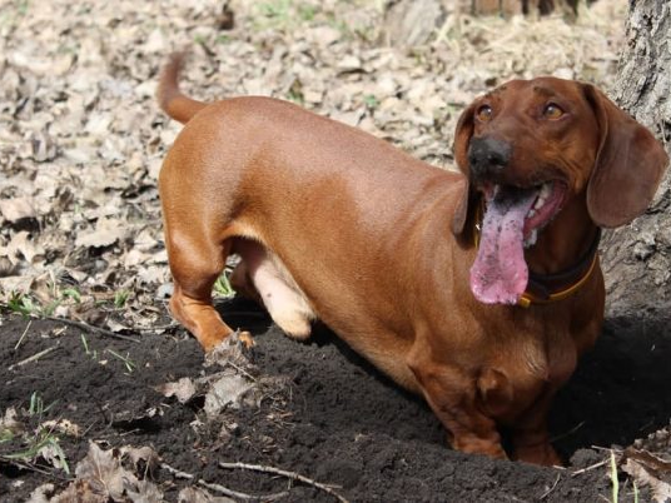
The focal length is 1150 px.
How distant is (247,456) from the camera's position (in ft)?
10.8

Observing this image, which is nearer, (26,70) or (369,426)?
(369,426)

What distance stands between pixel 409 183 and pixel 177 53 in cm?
148

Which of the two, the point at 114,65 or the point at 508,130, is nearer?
the point at 508,130

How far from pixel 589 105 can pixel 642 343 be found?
3.94 ft

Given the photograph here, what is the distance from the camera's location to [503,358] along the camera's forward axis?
11.8ft

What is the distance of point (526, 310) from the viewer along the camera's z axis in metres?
3.52

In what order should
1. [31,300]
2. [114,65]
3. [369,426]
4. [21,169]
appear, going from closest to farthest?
1. [369,426]
2. [31,300]
3. [21,169]
4. [114,65]

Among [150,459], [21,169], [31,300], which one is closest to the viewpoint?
[150,459]

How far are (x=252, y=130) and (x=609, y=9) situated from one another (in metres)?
3.83

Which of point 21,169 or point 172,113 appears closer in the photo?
point 172,113

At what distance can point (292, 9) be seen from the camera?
8.06 metres

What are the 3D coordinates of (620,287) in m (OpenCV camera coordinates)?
(1.10, 0.14, 4.43)

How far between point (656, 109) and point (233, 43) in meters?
4.12

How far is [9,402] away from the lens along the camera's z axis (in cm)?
381

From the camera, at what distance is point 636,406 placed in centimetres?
409

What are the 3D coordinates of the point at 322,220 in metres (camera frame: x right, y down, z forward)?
(-0.05, -0.11, 4.25)

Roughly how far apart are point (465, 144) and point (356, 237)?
704mm

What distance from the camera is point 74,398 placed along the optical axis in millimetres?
3798

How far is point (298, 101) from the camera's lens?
6765 mm

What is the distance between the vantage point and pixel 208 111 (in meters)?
4.65

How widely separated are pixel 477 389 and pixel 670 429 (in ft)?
2.06

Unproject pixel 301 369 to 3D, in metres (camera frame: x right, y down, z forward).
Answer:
(-0.12, 0.42, 4.14)
